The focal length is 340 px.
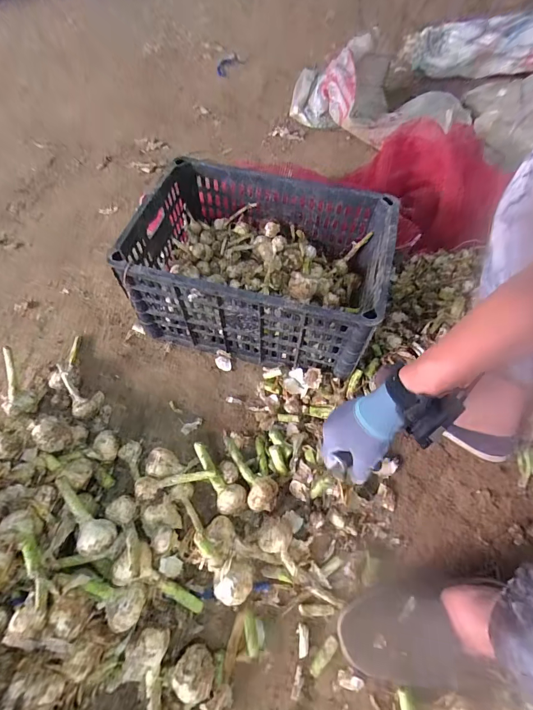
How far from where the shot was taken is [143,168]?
1.065 meters

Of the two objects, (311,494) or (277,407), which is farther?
(277,407)

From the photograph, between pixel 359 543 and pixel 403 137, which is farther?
pixel 403 137

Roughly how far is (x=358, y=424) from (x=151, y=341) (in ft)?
1.626

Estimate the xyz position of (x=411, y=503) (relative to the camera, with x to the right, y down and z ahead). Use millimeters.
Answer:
(244, 249, 576)

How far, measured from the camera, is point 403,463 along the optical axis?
603 millimetres

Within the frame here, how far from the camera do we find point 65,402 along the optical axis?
2.112ft

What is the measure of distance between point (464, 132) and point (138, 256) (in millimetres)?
1140

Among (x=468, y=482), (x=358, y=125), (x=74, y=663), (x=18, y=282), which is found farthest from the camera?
(x=358, y=125)

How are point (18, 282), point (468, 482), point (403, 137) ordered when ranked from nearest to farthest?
point (468, 482), point (18, 282), point (403, 137)

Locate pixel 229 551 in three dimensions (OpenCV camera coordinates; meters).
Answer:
(-0.054, 0.284, 0.496)

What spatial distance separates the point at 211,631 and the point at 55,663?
193 millimetres

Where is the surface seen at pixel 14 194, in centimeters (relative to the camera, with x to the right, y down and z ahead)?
(-76.4, -48.5, 103.7)

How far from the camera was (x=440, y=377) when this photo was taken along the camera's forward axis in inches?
14.17

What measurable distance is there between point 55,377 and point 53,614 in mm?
376

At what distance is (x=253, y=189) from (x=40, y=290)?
547mm

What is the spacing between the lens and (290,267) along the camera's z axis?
69.2 cm

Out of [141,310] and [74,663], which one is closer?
[74,663]

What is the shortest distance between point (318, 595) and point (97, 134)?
1507 mm

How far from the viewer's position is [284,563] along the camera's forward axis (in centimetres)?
51.4

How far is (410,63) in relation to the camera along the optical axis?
1557 millimetres

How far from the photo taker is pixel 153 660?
17.41 inches

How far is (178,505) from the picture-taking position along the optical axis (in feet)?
1.817
